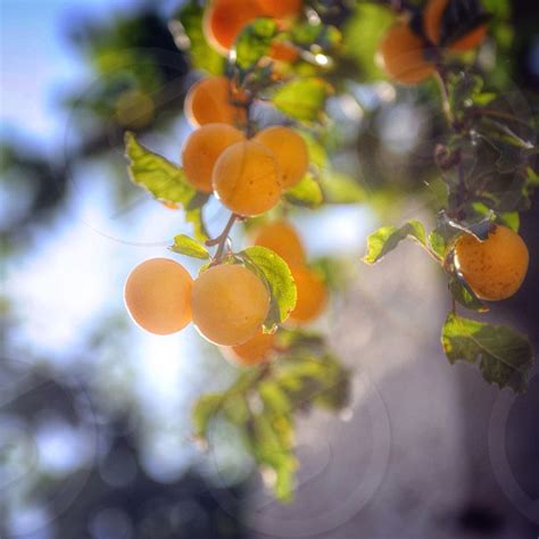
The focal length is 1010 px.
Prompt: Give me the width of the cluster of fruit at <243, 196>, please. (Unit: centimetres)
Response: About 6.1 cm.

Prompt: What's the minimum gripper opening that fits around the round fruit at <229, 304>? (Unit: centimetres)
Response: About 2.8 cm.

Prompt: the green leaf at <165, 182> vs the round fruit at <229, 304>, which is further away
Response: The green leaf.

